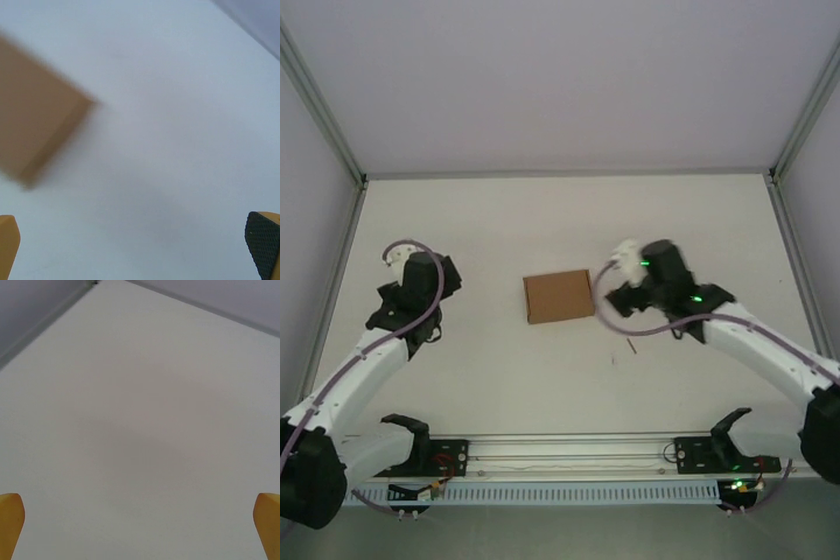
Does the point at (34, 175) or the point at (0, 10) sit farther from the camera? the point at (0, 10)
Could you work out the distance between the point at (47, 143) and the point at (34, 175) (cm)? 3.2 cm
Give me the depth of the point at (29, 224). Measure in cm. 20.2 cm
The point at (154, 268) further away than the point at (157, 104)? no
